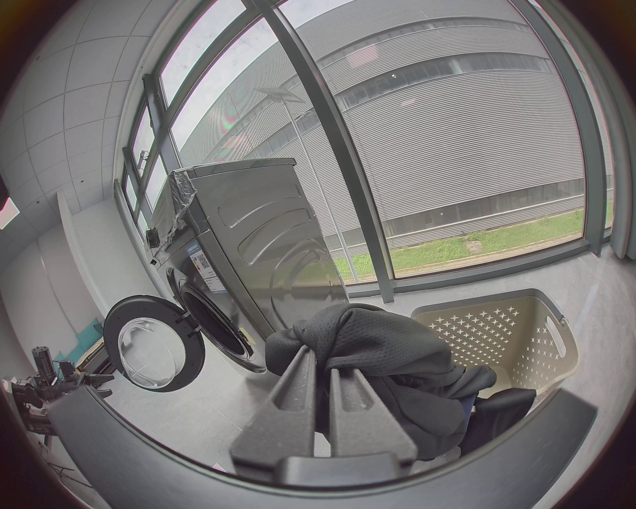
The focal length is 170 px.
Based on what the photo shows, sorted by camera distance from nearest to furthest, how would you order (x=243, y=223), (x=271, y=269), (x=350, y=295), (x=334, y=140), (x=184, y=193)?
(x=184, y=193)
(x=243, y=223)
(x=271, y=269)
(x=334, y=140)
(x=350, y=295)

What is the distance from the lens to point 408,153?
2.278ft

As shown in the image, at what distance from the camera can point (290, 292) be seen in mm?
414

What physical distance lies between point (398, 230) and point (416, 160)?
37.8 cm

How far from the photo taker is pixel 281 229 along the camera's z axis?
0.43 metres

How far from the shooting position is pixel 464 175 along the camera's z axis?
62.7cm

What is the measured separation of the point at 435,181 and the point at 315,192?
2.112 feet

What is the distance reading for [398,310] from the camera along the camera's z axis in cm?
85.6

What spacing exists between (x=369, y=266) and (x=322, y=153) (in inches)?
28.02

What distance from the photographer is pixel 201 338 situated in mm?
597

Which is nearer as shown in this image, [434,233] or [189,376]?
[189,376]

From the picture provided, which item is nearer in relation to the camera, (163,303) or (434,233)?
(163,303)

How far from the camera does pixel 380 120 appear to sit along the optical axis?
66.5 cm

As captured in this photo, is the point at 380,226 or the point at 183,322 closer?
the point at 183,322

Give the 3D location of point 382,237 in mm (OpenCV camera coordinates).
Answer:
(352, -93, 905)

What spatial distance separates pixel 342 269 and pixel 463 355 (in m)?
0.84

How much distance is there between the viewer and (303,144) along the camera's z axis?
828mm

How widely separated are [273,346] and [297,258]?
1.217 feet

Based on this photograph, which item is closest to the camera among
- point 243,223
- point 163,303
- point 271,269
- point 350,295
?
point 243,223

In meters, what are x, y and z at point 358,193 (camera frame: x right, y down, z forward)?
(0.181, -0.271, 0.733)

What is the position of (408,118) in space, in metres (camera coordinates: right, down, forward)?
(0.421, -0.634, 0.612)

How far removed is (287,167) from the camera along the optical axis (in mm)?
498

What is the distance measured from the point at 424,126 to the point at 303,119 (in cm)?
60.4
